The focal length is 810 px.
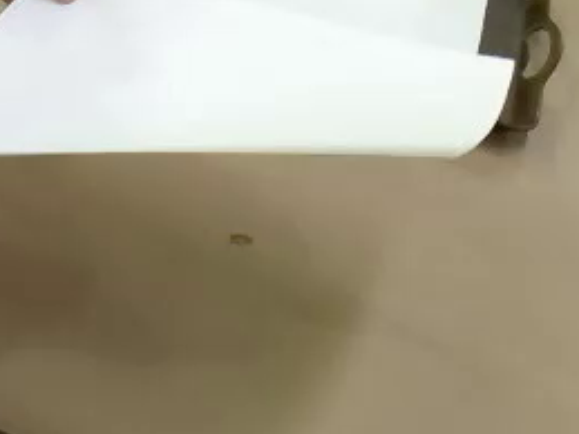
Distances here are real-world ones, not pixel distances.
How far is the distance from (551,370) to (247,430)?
243 mm

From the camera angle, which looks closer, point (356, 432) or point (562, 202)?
point (356, 432)

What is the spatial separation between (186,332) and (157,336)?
0.064ft

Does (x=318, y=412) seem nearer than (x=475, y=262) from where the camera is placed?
Yes

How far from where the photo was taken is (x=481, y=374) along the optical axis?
1.844ft

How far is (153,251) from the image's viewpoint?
0.552m

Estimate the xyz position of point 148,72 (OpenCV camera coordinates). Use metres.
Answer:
(-0.070, -0.075, 0.407)

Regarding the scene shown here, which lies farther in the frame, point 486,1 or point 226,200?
point 486,1

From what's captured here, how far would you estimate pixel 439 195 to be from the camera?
65.2cm

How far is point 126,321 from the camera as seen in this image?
51.6 cm

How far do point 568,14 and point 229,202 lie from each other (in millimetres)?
516

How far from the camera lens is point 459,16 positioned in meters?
0.798

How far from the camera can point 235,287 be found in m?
0.552

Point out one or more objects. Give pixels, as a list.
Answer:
- held sheet (213, 77)

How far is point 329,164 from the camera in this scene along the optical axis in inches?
25.28

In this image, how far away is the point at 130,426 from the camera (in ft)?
1.556

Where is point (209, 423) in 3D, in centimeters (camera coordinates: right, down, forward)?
(-4.9, 12.8, 48.9)

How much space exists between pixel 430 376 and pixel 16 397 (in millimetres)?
279
